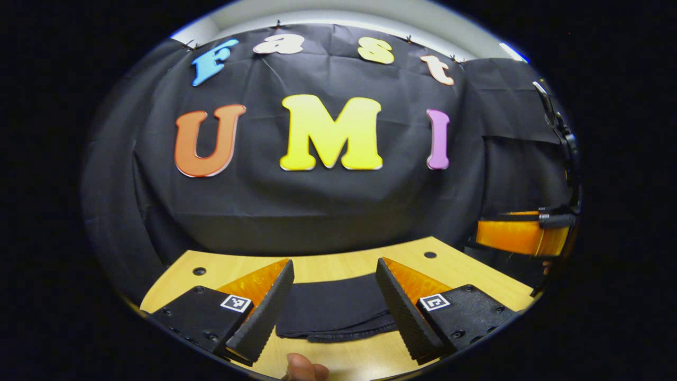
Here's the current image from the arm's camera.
The distance separating the wooden table seen at (338,264) and the jeans seen at (336,309) is roughly 22 cm.
Depth comparison of the jeans seen at (336,309) and point (256,75): the farther is point (256,75).
Seen from the camera, of point (433,151) and point (227,173) the further one is point (433,151).
As the crow flies, point (347,143) to point (229,237) is 57 cm.
From where the picture was taken, the wooden table seen at (338,264) is about 53 cm away.
